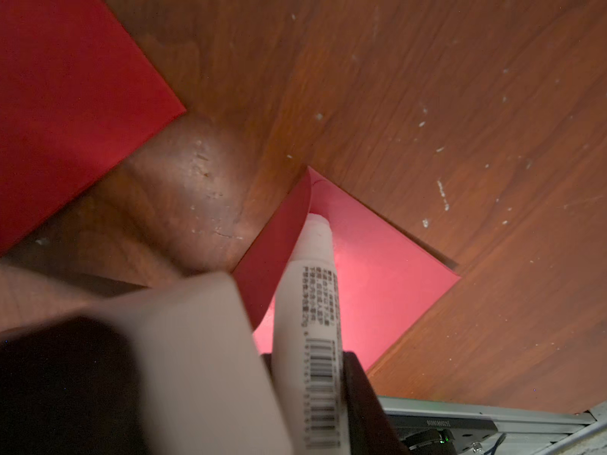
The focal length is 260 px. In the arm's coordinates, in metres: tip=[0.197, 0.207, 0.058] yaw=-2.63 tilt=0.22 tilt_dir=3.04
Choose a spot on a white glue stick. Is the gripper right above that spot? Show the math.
White glue stick: at (306, 362)
Going straight down, the gripper lands at: (296, 272)
Offset right in the image ≈ -0.004 m
Offset up in the image ≈ 0.022 m (measured in the arm's xy plane; from this camera angle, the point appears below the landing spot)
Image right, in the arm's axes = (cos(yaw), sin(yaw)) = (cos(-2.63), sin(-2.63)) = (-0.872, -0.490)
Image up, in the arm's axes = (-sin(yaw), cos(yaw)) = (0.490, -0.872)
Move = offset right × image right + offset up × image up = -0.004 × (-0.872, -0.490) + 0.022 × (0.490, -0.872) = (0.014, -0.017) m
Target = tip + move = (0.197, 0.207) + (0.014, -0.017) = (0.211, 0.190) m
Length of the move = √(0.014² + (-0.017)²) = 0.022 m
Lined up (within 0.02 m)? 0.022 ≥ 0.02, so no
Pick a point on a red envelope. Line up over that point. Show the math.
Red envelope: at (392, 280)
Going straight down, the gripper lands at: (296, 272)
Offset right in the image ≈ 0.057 m
Offset up in the image ≈ -0.015 m
Image right, in the arm's axes = (cos(yaw), sin(yaw)) = (cos(-2.63), sin(-2.63)) = (-0.872, -0.490)
Image up, in the arm's axes = (-sin(yaw), cos(yaw)) = (0.490, -0.872)
Move = offset right × image right + offset up × image up = 0.057 × (-0.872, -0.490) + (-0.015) × (0.490, -0.872) = (-0.057, -0.015) m
Target = tip + move = (0.197, 0.207) + (-0.057, -0.015) = (0.140, 0.192) m
Length of the move = √((-0.057)² + (-0.015)²) = 0.059 m
Already lined up (within 0.02 m)? 0.059 ≥ 0.02, so no
